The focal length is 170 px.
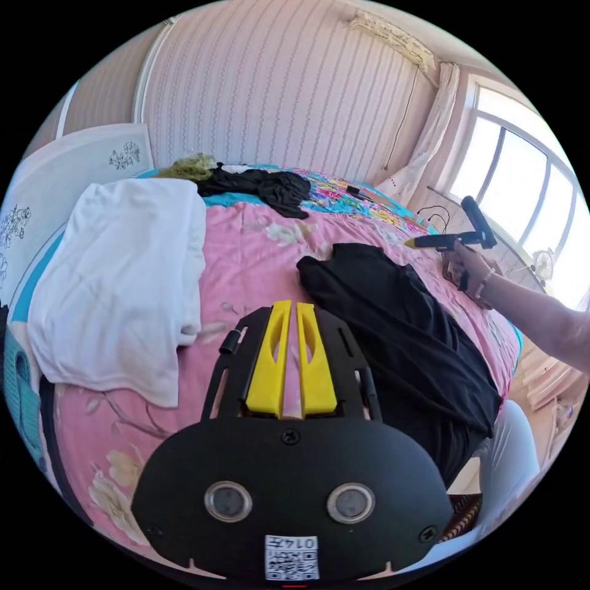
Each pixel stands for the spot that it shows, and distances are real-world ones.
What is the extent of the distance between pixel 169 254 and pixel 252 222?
1.061 feet

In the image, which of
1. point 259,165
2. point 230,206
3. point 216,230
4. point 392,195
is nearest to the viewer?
point 216,230

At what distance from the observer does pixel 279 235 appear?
438 millimetres

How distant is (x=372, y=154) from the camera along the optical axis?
4.570 ft

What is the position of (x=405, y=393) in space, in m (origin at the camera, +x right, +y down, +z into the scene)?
(0.175, 0.149, 0.223)

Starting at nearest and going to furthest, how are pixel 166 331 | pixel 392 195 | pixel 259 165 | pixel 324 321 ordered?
pixel 324 321
pixel 166 331
pixel 259 165
pixel 392 195

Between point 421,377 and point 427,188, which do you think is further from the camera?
point 427,188

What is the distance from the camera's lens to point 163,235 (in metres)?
0.170

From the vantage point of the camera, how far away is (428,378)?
0.236 meters

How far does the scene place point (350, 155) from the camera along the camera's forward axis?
4.557 feet

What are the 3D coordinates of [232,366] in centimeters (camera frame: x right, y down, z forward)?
(-3.0, 3.1, 7.3)

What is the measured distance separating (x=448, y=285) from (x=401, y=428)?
0.598 metres

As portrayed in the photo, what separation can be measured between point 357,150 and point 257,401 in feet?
7.152

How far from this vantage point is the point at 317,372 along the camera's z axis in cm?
7.3

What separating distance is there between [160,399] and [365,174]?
231.8cm

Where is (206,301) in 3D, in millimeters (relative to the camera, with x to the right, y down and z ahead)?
(-148, 1, 262)

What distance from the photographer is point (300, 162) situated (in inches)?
54.52

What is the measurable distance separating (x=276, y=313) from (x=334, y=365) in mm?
50

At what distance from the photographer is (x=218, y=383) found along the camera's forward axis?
2.60 inches

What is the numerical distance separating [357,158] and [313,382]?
7.135ft

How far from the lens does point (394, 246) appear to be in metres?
0.564

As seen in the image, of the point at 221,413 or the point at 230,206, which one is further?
the point at 230,206

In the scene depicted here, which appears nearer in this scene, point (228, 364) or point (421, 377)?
point (228, 364)
